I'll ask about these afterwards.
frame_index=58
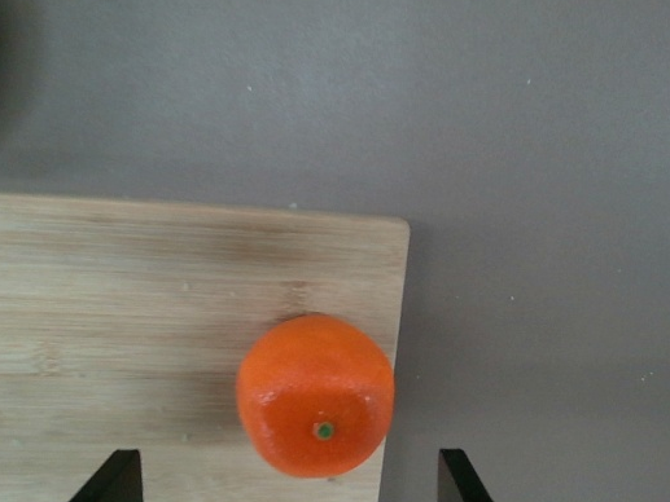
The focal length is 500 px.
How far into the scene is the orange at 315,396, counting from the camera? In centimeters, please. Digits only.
21.0
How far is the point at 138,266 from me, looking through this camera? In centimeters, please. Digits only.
24.2
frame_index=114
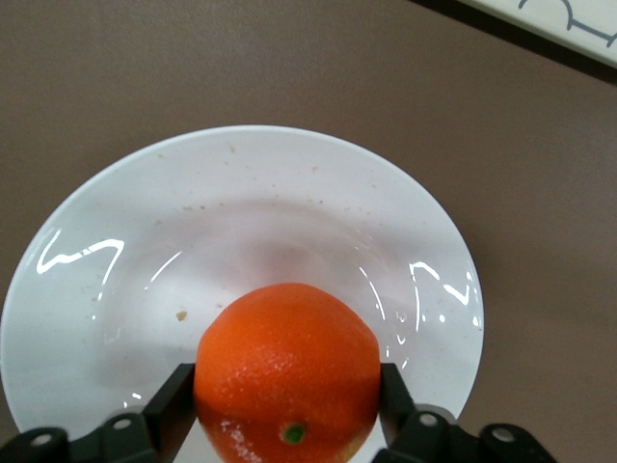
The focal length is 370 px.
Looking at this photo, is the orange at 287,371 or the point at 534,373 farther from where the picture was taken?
point at 534,373
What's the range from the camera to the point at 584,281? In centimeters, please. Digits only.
23.9
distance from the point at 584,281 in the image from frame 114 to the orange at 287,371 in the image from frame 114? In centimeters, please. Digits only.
21.9
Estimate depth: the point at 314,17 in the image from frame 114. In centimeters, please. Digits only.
17.4
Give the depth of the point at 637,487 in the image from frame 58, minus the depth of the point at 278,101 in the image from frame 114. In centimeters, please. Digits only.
14.6
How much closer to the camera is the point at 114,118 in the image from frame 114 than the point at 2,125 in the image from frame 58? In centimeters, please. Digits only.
6.3
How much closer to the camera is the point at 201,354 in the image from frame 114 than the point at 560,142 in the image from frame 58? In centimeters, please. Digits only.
13.8
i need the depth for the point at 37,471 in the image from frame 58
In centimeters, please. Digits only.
25.4
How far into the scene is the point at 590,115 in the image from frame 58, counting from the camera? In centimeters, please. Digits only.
27.5
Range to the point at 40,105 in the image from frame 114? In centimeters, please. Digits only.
16.5
